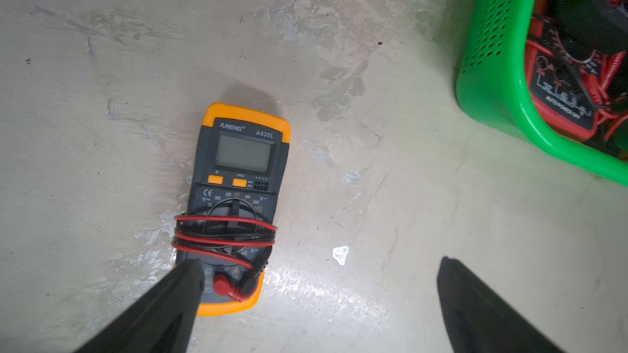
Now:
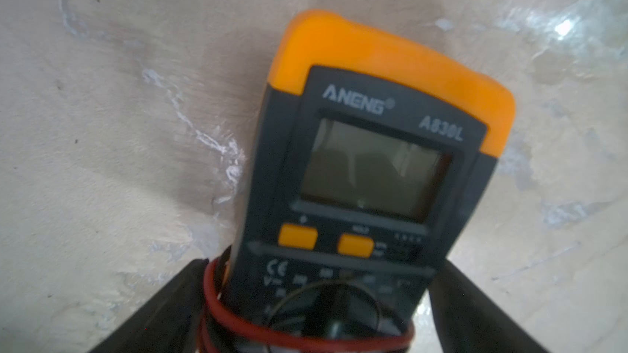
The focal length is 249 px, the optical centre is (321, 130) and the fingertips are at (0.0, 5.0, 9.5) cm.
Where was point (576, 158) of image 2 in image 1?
[347, 149]
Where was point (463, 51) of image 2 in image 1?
[289, 111]
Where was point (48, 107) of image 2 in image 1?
[85, 156]
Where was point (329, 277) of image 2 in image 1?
[229, 196]
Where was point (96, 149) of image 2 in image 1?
[110, 176]
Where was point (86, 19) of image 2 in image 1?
[118, 111]
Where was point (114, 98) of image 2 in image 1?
[126, 147]
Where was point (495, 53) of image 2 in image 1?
[302, 111]
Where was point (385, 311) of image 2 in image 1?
[258, 214]
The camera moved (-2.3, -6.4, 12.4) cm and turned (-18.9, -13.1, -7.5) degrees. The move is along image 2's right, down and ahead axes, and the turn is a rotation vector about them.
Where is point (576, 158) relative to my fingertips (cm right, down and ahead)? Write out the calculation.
In image 1: (347, 149)
Lens distortion: small
With the camera's turn undone = (347, 149) rotated by (18.9, 13.1, 7.5) degrees = (412, 72)
Parallax in x = 412 − 576 = -164 px
Pixels from centre = 412 − 321 = 91 px
Depth = (focal length × move right − pixels from centre × move ahead) ÷ parallax = (249 × (-2.3) − 91 × 12.4) ÷ (-164) = (-572.7 − 1128.4) ÷ (-164) = -1701.1 ÷ (-164) = 10.4 cm
Right of the camera = (x − centre x) × depth ÷ focal length = (576 − 321) × 10.4 ÷ 249 = 10.7 cm
Down from the camera = (y − centre y) × depth ÷ focal length = (158 − 130) × 10.4 ÷ 249 = 1.2 cm
From the fingertips = (right, down, depth) − fingertips = (10.7, 1.2, 10.4) − (0.0, 5.0, 9.5) = (10.7, -3.8, 0.9) cm
Between the fingers? no
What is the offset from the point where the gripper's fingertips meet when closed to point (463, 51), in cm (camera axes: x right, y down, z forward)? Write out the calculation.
In image 1: (289, 111)
Lens distortion: small
With the camera's turn undone = (289, 111) rotated by (18.9, 13.1, 7.5) degrees = (355, 22)
Parallax in x = 355 − 463 = -108 px
Pixels from centre = 355 − 321 = 34 px
Depth = (focal length × move right − pixels from centre × move ahead) ÷ parallax = (249 × (-2.3) − 34 × 12.4) ÷ (-108) = (-572.7 − 421.6) ÷ (-108) = -994.3 ÷ (-108) = 9.2 cm
Right of the camera ≈ 5.3 cm
Down from the camera ≈ -2.7 cm
From the fingertips = (right, down, depth) − fingertips = (5.3, -2.7, 9.2) − (0.0, 5.0, 9.5) = (5.3, -7.7, -0.3) cm
Between the fingers? no
